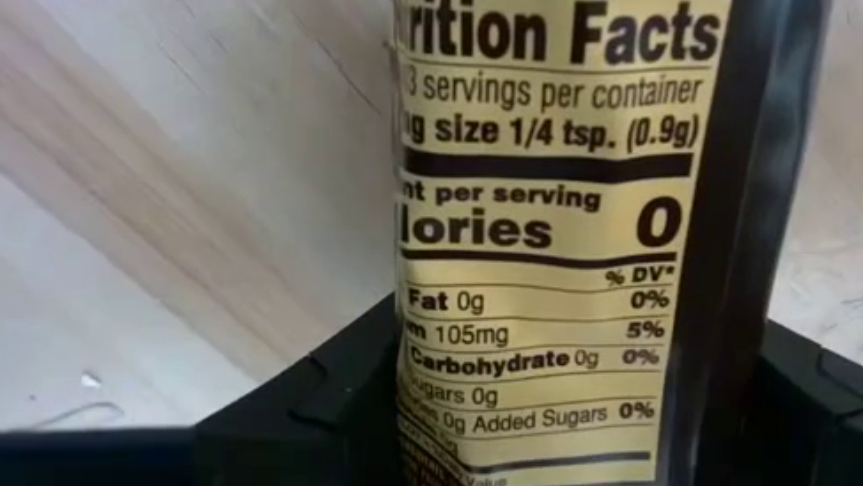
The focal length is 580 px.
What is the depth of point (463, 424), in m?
0.066
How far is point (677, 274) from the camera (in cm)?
6.2
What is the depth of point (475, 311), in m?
0.062
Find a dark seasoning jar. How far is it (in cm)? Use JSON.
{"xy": [580, 2], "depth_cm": 5.1}
